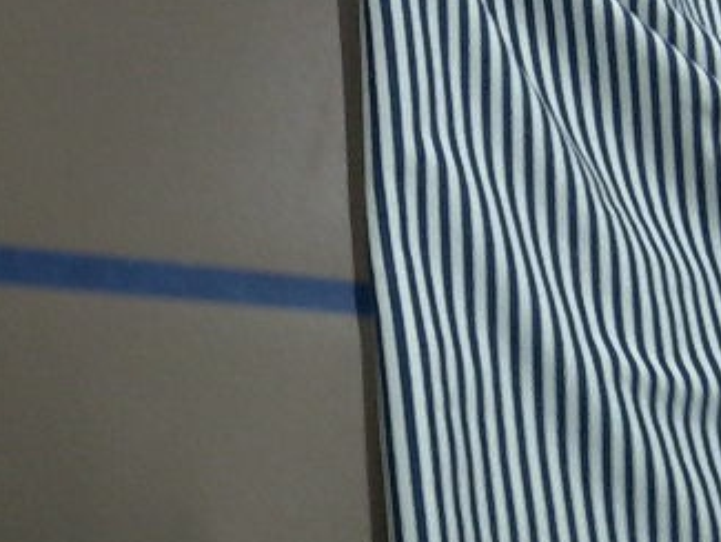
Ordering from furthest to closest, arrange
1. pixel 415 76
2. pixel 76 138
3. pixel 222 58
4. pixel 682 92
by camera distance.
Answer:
pixel 682 92 > pixel 415 76 > pixel 222 58 > pixel 76 138

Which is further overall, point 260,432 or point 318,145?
point 318,145

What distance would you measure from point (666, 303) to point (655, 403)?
3.5 cm

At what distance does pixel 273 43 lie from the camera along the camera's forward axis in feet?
0.96

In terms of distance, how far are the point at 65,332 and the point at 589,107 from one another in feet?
0.59

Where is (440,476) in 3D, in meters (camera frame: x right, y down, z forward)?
(0.021, 0.055, 0.273)

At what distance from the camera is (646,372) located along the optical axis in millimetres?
309

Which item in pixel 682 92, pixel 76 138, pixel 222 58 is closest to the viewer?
pixel 76 138

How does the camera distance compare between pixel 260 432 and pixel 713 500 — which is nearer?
pixel 260 432

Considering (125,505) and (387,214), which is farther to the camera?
(387,214)

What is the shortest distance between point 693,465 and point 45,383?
18.7 cm

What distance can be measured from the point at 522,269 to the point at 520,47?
2.95 inches

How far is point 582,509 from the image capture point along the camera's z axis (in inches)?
11.29

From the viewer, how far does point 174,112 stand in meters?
0.28

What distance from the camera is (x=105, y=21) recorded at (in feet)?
0.91

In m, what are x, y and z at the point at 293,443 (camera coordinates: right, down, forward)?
(-0.017, 0.043, 0.259)

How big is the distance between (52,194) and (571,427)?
0.15 m

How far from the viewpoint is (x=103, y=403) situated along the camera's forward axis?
24.5 centimetres

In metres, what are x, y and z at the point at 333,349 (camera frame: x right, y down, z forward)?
(-0.007, 0.021, 0.271)

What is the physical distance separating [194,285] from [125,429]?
0.04 meters

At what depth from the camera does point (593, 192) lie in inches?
12.73

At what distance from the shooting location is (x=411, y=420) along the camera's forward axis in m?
0.27

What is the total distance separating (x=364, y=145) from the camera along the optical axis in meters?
0.29
